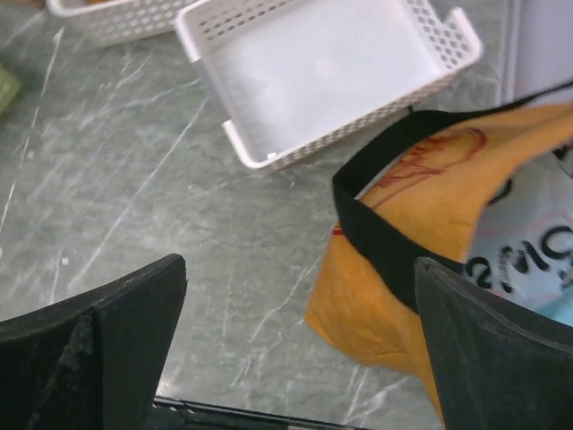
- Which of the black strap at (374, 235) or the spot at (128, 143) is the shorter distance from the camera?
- the black strap at (374, 235)
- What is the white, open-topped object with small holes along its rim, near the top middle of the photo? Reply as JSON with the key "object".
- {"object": "plastic basket"}
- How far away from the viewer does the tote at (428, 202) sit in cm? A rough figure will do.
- 23 centimetres
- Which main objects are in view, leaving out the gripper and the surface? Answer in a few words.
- white baskets, orange bag with black strap
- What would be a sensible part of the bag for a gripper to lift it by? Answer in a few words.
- its black strap
